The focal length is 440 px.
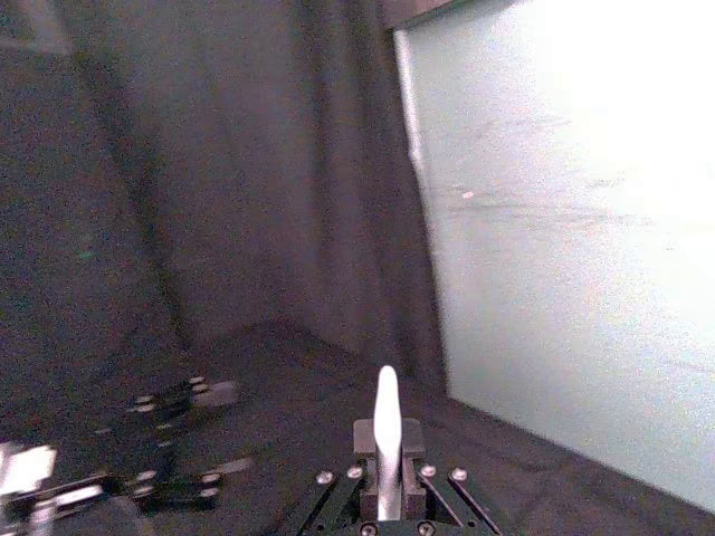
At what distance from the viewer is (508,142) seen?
0.680 metres

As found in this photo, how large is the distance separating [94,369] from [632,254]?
0.832 metres

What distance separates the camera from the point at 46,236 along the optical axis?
2.099ft

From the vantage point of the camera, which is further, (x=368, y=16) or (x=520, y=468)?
(x=368, y=16)

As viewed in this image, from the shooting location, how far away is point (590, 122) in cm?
58.1

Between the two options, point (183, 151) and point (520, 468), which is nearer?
point (520, 468)

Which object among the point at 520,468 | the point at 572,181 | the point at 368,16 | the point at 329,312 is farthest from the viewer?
the point at 329,312

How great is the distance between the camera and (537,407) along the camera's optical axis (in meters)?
0.788

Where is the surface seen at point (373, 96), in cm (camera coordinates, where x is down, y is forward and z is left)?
(-30.5, 77.5, -3.0)

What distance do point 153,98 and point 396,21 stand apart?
413 millimetres

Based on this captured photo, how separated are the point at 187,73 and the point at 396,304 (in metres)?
0.550

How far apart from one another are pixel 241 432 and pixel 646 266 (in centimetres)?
55.9

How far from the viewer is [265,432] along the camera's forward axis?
50.2cm

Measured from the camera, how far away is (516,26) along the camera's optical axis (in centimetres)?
61.5

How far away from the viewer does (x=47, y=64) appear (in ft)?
1.972

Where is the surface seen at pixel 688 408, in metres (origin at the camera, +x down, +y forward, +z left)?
(0.190, 0.594, -0.452)

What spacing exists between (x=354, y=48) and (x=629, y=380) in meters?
0.689

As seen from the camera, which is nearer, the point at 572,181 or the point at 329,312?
the point at 572,181

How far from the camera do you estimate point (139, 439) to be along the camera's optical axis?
321 mm

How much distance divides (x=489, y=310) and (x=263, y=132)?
1.686 feet

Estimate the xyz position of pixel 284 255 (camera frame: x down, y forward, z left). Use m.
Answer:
(-0.026, 0.826, 0.136)

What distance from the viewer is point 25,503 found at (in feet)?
0.922

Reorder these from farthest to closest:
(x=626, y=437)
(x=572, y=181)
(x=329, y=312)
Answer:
1. (x=329, y=312)
2. (x=626, y=437)
3. (x=572, y=181)
